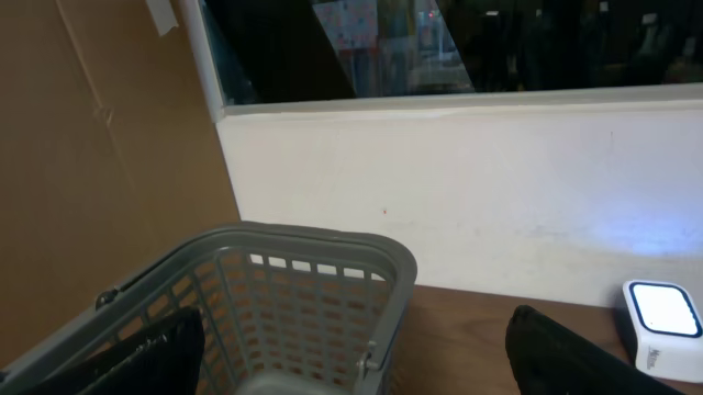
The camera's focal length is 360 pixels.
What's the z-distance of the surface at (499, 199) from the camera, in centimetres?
60.8 cm
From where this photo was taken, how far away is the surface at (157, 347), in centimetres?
7.6 cm
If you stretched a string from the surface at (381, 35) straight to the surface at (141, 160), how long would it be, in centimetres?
45.1 cm
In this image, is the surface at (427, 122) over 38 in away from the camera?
No
